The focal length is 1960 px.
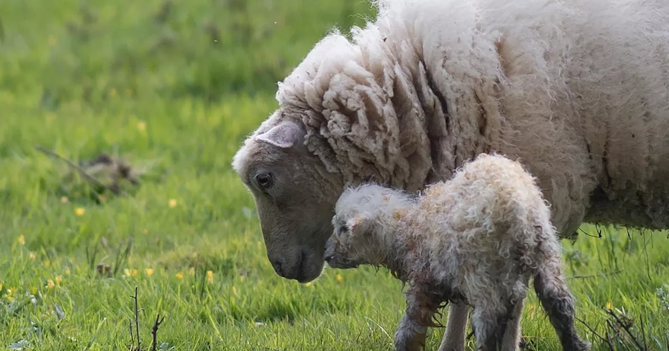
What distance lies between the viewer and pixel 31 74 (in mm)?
20918

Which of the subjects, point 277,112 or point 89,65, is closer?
point 277,112

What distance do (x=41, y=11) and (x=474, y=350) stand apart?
17144mm

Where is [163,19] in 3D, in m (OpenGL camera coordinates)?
(-2.04, 1.87, -23.44)

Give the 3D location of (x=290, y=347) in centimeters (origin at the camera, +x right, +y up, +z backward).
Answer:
(-19, -76, -871)

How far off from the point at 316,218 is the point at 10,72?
1263 centimetres

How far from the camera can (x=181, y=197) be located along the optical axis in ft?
48.5

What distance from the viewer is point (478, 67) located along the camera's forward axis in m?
8.00

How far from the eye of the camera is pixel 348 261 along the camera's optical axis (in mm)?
7648

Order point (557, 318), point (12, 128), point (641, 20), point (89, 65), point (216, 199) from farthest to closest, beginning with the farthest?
point (89, 65) > point (12, 128) > point (216, 199) > point (641, 20) > point (557, 318)

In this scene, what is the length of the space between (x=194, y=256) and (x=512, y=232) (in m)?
6.00

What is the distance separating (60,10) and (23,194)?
10249 millimetres

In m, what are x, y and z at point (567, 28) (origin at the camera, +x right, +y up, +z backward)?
(0.96, 0.60, -8.06)

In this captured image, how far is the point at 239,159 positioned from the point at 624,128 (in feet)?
5.84

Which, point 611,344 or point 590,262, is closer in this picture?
point 611,344

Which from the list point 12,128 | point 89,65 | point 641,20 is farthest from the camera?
point 89,65

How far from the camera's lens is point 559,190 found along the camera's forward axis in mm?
7857

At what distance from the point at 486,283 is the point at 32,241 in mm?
6873

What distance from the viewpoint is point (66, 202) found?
14.9 meters

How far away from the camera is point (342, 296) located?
1072 centimetres

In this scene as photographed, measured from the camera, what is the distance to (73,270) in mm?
11138

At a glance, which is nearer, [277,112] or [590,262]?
[277,112]

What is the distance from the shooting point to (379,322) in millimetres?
9508
